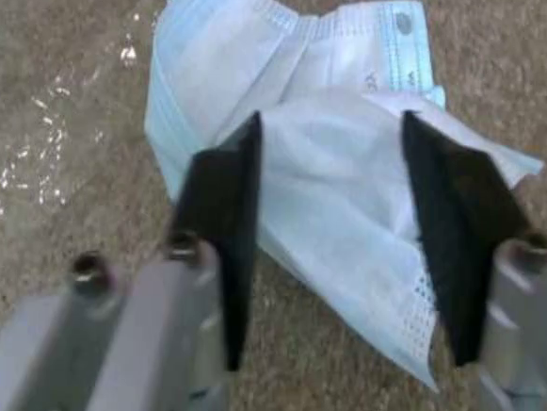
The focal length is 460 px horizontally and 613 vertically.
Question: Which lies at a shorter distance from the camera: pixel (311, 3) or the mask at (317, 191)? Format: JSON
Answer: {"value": "mask at (317, 191)"}

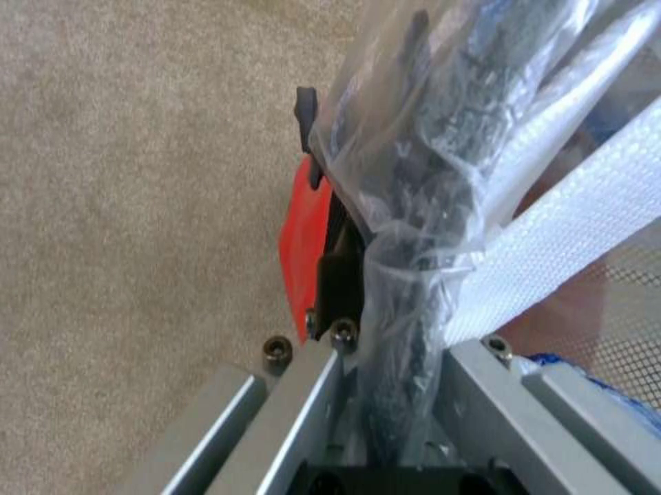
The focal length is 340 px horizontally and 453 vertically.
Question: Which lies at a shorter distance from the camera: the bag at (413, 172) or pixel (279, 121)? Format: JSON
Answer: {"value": "bag at (413, 172)"}

